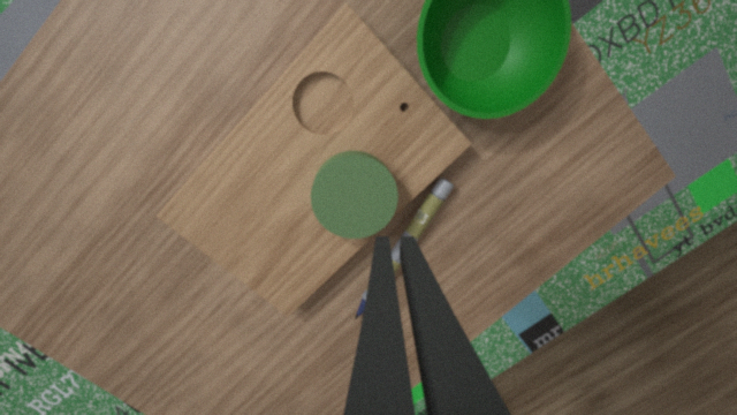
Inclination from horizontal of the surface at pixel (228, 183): 0 deg
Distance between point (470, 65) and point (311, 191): 12 cm
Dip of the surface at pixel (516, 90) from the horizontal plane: 64 deg
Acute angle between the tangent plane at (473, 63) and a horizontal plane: 0 deg
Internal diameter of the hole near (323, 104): 3 cm
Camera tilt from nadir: 19 deg
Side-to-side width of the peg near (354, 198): 5 cm
